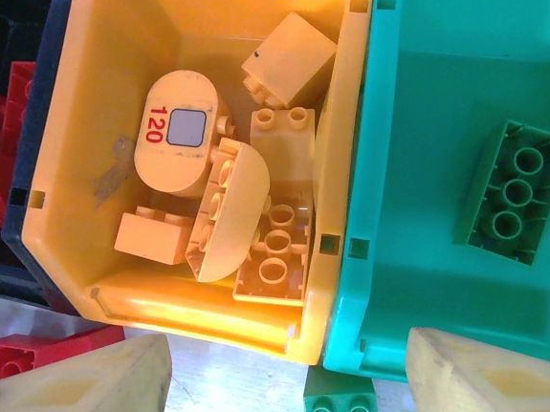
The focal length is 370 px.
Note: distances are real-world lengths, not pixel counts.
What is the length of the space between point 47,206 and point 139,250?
0.050 meters

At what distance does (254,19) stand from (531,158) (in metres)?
0.156

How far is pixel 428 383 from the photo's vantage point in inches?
3.15

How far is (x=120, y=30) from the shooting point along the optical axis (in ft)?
0.555

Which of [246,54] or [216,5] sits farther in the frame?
[246,54]

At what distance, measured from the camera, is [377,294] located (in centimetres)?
19.7

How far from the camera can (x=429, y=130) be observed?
200 millimetres

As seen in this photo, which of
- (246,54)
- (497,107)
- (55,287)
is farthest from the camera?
(246,54)

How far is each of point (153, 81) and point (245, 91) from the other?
0.167 feet

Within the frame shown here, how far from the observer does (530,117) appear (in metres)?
0.193

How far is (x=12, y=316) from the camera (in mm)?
232

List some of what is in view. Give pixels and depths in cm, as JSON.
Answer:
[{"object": "orange bin", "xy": [212, 303], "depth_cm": 16.7}, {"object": "green bin", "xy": [422, 117], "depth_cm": 20.1}]

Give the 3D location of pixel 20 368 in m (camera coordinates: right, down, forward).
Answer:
(-0.140, 0.089, 0.205)

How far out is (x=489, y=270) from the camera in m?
0.190

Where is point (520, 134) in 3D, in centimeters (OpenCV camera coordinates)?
(11.8, -3.5, 17.5)

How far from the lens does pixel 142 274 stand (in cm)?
19.6

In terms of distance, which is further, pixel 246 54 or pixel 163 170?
pixel 246 54

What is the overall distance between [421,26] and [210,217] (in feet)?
0.456
